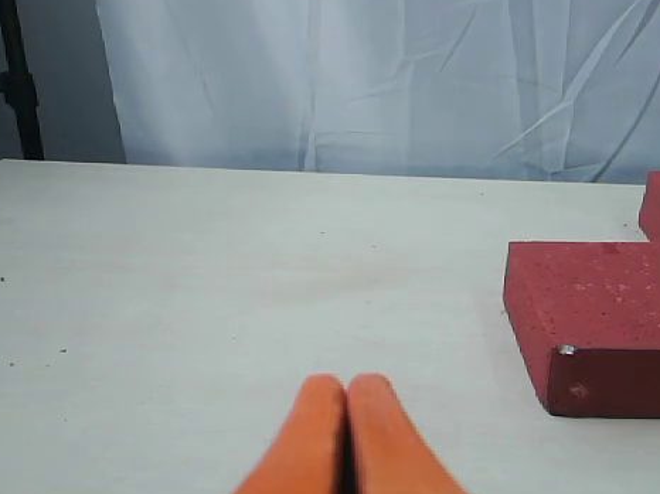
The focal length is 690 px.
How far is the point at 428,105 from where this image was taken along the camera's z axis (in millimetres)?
696

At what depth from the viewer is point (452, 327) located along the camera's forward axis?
1.529 ft

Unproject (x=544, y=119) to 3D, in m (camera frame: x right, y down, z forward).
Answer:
(0.212, -0.126, 0.687)

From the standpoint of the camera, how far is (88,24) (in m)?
0.71

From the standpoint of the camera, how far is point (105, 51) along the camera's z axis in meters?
0.72

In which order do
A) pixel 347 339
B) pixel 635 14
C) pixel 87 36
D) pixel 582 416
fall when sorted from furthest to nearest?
pixel 87 36
pixel 635 14
pixel 347 339
pixel 582 416

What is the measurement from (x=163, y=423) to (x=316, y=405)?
1.007 ft

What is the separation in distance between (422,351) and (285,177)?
300 millimetres

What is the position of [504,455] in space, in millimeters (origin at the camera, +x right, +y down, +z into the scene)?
(91, 109, 365)

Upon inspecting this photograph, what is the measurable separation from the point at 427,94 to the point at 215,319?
0.34 meters

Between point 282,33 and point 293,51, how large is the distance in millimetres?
20

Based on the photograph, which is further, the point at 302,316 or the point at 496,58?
the point at 496,58

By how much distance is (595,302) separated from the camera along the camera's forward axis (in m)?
0.40

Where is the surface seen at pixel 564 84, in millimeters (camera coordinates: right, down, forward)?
(224, -156, 668)

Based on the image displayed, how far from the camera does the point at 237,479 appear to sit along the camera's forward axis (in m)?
0.35

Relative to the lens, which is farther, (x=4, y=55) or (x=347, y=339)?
(x=4, y=55)

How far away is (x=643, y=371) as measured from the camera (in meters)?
0.37

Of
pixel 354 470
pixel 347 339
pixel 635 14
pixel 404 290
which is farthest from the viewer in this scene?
pixel 635 14

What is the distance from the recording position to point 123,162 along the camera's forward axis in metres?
0.78

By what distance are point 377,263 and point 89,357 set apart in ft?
0.72

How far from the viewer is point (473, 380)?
0.42m

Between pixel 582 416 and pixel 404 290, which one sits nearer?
pixel 582 416

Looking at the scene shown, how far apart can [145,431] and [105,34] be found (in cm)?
46.9
